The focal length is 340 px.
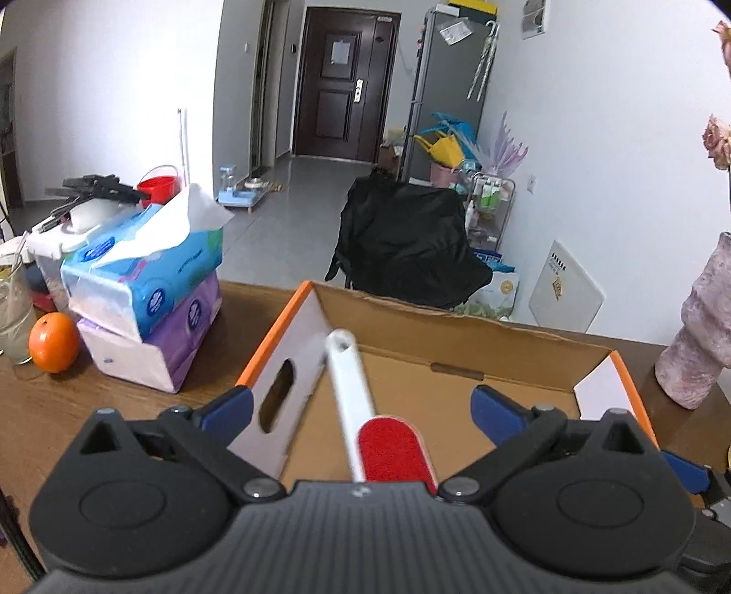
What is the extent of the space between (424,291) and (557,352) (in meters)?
0.967

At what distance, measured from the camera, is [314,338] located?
1.040 ft

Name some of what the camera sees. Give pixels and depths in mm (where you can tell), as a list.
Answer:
- orange (54, 342)
- cardboard box (457, 334): 323 mm
- stacked tissue packs (151, 293): 223 mm
- lint brush (366, 411): 267 mm
- wooden table (69, 411)

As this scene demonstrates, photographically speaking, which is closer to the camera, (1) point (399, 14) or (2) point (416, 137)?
(2) point (416, 137)

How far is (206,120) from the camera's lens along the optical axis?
2060mm

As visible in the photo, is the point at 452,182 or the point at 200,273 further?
the point at 452,182

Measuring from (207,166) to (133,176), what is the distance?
752mm

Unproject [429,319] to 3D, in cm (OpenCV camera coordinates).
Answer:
(6.3, 1.4, 32.0)

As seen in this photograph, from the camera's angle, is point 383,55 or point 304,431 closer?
point 304,431

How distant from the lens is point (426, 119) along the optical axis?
94.65 inches

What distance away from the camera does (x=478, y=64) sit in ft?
6.969

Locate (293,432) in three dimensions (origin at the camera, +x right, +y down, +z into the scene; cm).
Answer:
(-5.7, 10.5, 26.2)

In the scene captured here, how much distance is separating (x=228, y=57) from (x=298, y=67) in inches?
80.16

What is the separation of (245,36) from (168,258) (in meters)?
2.992

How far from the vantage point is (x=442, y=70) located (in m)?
2.201

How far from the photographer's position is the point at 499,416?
0.377 feet

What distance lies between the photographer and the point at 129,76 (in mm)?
1751

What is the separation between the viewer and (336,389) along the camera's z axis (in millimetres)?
286
